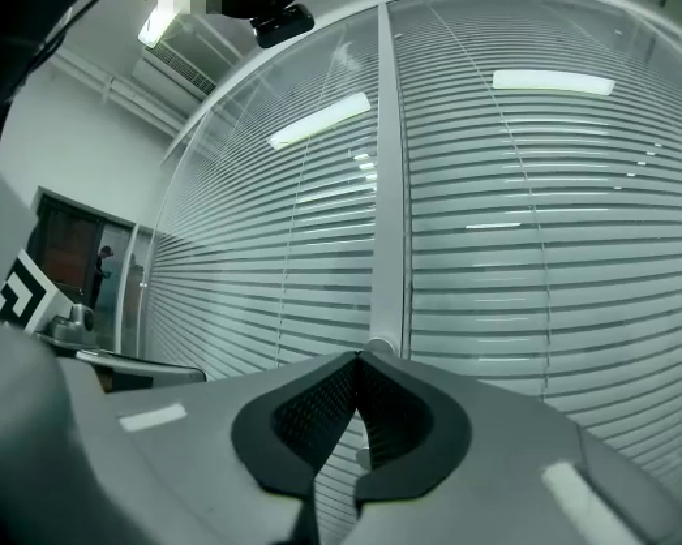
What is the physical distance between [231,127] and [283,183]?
575mm

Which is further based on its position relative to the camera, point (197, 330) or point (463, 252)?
point (197, 330)

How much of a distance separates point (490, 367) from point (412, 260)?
0.463 ft

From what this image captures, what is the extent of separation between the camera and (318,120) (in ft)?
1.155

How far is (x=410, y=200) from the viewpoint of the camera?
8.82 inches

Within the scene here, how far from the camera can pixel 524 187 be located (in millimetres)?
157

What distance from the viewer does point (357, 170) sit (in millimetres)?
274

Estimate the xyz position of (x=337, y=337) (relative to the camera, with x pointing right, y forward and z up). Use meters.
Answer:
(-0.006, 0.244, -0.082)

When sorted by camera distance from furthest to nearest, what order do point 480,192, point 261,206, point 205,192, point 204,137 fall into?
1. point 204,137
2. point 205,192
3. point 261,206
4. point 480,192

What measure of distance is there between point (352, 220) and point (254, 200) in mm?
255

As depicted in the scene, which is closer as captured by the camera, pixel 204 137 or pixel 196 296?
pixel 196 296

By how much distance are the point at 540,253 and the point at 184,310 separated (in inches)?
29.10

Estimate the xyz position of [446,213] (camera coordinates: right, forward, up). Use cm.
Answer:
(12.1, 20.1, 6.8)

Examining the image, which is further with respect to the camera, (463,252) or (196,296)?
(196,296)

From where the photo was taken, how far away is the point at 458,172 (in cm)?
20.0

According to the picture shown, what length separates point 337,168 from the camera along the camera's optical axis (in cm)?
29.6

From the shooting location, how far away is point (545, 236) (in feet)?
0.465

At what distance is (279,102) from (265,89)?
26.0 centimetres

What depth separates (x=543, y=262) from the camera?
14.1 centimetres

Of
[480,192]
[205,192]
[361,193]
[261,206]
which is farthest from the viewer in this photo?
[205,192]

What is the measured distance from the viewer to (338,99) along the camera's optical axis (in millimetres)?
339

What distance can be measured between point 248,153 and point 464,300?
60.2cm

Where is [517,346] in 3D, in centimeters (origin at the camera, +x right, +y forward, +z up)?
(17.0, 14.4, -7.6)
